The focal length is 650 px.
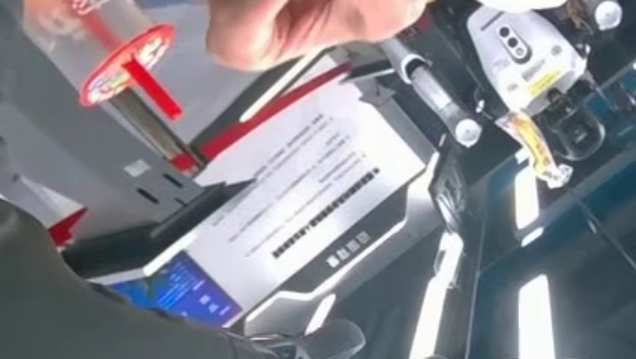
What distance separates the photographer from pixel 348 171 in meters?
6.181

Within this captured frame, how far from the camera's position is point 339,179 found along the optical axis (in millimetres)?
6181

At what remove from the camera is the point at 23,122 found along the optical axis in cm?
138.6

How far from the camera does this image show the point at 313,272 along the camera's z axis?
20.073 feet

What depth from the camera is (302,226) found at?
6.178 meters

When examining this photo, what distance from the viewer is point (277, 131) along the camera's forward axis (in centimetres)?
624.4

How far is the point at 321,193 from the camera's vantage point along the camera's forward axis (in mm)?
6182

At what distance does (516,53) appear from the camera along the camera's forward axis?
78.37 inches
